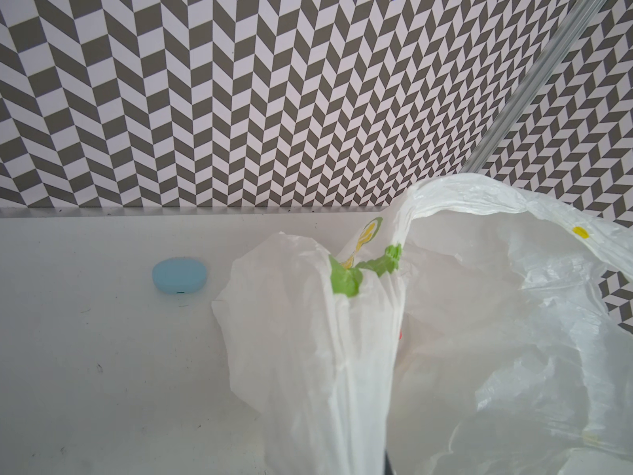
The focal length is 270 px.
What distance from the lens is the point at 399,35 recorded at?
407 mm

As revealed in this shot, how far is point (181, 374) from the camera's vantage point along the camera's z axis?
0.299 meters

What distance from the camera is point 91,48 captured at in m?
0.321

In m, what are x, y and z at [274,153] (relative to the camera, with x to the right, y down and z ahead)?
(-0.069, -0.134, 0.474)

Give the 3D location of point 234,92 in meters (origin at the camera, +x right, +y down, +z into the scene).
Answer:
(-0.111, -0.188, 0.390)

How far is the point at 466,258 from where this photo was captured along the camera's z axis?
0.230m

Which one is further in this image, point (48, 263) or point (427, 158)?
point (427, 158)

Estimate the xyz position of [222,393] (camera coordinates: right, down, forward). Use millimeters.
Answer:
(-104, 165, 297)

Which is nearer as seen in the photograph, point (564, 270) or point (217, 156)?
point (564, 270)

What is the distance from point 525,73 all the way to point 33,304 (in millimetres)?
884

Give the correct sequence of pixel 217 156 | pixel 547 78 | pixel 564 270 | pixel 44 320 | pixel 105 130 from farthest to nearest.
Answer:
pixel 547 78, pixel 217 156, pixel 105 130, pixel 44 320, pixel 564 270

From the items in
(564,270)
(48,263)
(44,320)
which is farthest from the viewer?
(48,263)

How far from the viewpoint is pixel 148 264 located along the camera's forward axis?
1.244 ft

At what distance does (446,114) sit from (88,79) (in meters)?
0.580

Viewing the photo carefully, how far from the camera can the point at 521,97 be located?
567 millimetres

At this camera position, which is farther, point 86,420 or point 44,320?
point 44,320

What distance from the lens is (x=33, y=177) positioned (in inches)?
15.13

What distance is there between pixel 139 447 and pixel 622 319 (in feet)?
2.636

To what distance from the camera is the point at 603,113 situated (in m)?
0.465

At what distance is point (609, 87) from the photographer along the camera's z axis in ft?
1.490

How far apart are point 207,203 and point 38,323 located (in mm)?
258

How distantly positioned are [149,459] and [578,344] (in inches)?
15.83

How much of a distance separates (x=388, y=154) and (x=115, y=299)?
0.519 metres
